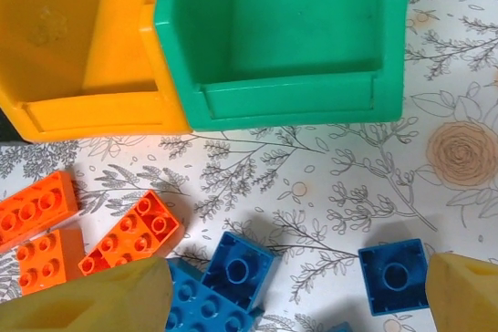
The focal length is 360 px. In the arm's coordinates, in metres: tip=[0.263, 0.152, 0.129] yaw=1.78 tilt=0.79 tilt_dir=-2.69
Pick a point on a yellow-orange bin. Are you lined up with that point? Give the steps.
Yellow-orange bin: pixel (84, 70)
Going straight down, the gripper lands at: (345, 263)
Error right in the image ≈ -0.191 m
Error up in the image ≈ 0.142 m
Image right, in the arm's axes = (cos(yaw), sin(yaw)) = (cos(1.78), sin(1.78)) = (-0.208, 0.978)
Image up, in the arm's axes = (-sin(yaw), cos(yaw)) = (-0.978, -0.208)
Move = error right × image right + error up × image up = -0.191 × (-0.208, 0.978) + 0.142 × (-0.978, -0.208) = (-0.099, -0.216) m
Goal = tip + move = (0.263, 0.152) + (-0.099, -0.216) = (0.164, -0.064) m
Length of the move = √((-0.099)² + (-0.216)²) = 0.238 m
Lined up (within 0.02 m)? 0.238 ≥ 0.02, so no
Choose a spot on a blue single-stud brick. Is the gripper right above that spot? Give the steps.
Blue single-stud brick: pixel (394, 268)
Going straight down, the gripper lands at: (345, 263)
Error right in the image ≈ 0.026 m
Error up in the image ≈ -0.002 m
Image right, in the arm's axes = (cos(yaw), sin(yaw)) = (cos(1.78), sin(1.78)) = (-0.208, 0.978)
Image up, in the arm's axes = (-sin(yaw), cos(yaw)) = (-0.978, -0.208)
Move = error right × image right + error up × image up = 0.026 × (-0.208, 0.978) + (-0.002) × (-0.978, -0.208) = (-0.003, 0.026) m
Goal = tip + move = (0.263, 0.152) + (-0.003, 0.026) = (0.260, 0.178) m
Length of the move = √((-0.003)² + 0.026²) = 0.026 m
Lined up (within 0.02 m)? 0.026 ≥ 0.02, so no
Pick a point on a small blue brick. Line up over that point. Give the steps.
Small blue brick: pixel (205, 323)
Going straight down, the gripper lands at: (345, 263)
Error right in the image ≈ -0.074 m
Error up in the image ≈ -0.029 m
Image right, in the arm's axes = (cos(yaw), sin(yaw)) = (cos(1.78), sin(1.78)) = (-0.208, 0.978)
Image up, in the arm's axes = (-sin(yaw), cos(yaw)) = (-0.978, -0.208)
Move = error right × image right + error up × image up = -0.074 × (-0.208, 0.978) + (-0.029) × (-0.978, -0.208) = (0.044, -0.066) m
Goal = tip + move = (0.263, 0.152) + (0.044, -0.066) = (0.307, 0.086) m
Length of the move = √(0.044² + (-0.066)²) = 0.079 m
Lined up already (within 0.02 m)? 0.079 ≥ 0.02, so no
